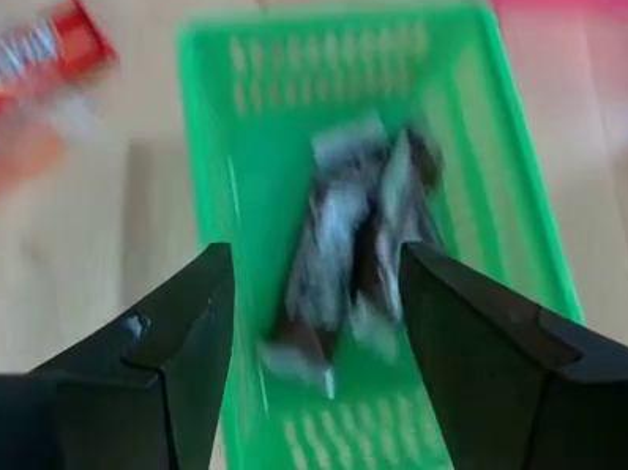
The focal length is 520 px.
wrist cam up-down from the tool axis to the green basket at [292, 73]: 2.5 cm up
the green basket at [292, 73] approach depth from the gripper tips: 10.8 cm
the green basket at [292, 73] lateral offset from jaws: 0.7 cm left
